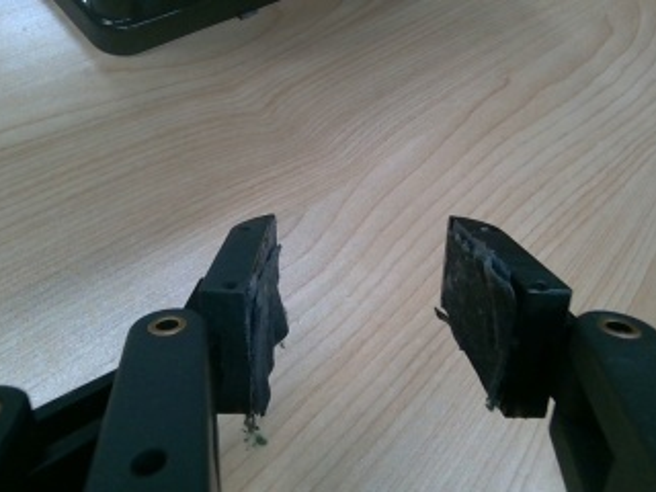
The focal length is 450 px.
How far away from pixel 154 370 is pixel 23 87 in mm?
150

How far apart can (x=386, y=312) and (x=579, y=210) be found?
0.405ft

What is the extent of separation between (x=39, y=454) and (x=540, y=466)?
0.517 feet

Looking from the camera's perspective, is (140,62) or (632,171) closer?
(140,62)

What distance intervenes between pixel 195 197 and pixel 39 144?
5.6 centimetres

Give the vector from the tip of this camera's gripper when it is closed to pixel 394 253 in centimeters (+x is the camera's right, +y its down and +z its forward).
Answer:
(1.9, -0.5, 6.3)

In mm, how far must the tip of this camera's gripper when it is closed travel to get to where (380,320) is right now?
54

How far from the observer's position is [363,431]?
0.144 meters

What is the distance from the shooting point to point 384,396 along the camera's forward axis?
151 millimetres

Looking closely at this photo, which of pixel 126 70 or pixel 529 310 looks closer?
pixel 529 310

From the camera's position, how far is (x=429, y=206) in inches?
7.58

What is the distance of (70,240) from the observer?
14.1cm

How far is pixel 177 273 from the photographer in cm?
14.7

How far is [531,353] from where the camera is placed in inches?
3.00

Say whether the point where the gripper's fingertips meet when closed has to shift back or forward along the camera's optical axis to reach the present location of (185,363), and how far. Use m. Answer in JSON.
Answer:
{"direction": "back", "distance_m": 0.050}

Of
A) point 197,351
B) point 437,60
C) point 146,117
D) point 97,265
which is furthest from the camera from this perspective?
point 437,60

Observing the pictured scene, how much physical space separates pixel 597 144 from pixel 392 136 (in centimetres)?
12.8

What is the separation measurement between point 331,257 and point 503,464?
0.093m

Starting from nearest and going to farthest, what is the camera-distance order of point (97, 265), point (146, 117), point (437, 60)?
1. point (97, 265)
2. point (146, 117)
3. point (437, 60)

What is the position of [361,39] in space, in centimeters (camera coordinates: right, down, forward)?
(1.7, -10.5, 22.6)

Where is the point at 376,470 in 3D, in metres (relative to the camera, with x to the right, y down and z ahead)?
(0.015, 0.071, 0.140)

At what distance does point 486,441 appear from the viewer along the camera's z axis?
0.155 m

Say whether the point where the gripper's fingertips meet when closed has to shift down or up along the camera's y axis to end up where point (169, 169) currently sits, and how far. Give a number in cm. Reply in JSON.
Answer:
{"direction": "up", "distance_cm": 3.6}

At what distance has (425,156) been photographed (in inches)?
8.04

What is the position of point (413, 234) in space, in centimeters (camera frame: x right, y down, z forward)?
(3.5, -0.5, 18.3)

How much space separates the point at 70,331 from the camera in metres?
0.130

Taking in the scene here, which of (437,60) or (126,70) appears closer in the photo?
(126,70)
